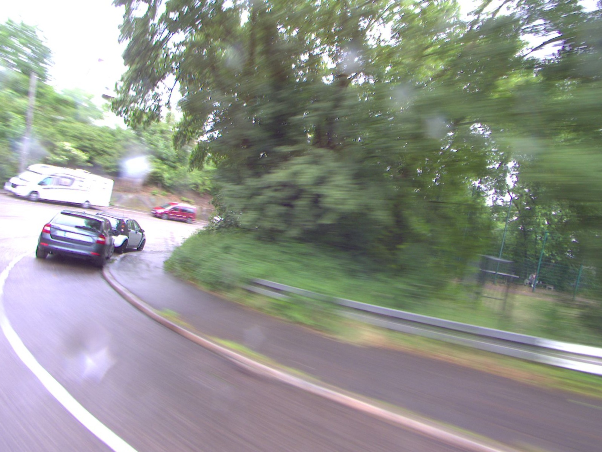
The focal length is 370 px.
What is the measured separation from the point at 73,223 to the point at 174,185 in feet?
120

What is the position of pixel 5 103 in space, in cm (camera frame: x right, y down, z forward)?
(-2585, -1027, 3343)

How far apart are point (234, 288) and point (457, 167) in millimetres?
6208

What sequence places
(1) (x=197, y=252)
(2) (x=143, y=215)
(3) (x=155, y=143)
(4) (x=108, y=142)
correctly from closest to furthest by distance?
1. (1) (x=197, y=252)
2. (2) (x=143, y=215)
3. (4) (x=108, y=142)
4. (3) (x=155, y=143)

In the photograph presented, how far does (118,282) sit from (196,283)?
1.81m

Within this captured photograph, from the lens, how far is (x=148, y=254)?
1654 cm

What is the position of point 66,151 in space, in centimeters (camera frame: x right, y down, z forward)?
(-2154, -649, 3474)

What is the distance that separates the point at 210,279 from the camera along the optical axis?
8770mm

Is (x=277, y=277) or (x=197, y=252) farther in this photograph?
(x=197, y=252)

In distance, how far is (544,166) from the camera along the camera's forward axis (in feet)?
16.2

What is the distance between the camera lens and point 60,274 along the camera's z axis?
8949 millimetres

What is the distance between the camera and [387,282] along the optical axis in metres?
8.47

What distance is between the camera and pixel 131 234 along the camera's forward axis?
16313 millimetres

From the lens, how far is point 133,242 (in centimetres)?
1684

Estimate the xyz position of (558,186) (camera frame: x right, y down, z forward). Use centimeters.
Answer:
(365, -53, 518)

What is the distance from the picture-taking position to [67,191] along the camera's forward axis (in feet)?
98.0

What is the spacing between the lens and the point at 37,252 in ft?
34.2

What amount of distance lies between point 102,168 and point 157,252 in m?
25.0

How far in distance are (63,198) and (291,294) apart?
2963 cm

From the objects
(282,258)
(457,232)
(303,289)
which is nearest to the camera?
(303,289)

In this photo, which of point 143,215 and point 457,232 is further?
point 143,215

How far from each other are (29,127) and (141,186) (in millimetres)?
12663

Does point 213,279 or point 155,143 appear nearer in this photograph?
point 213,279
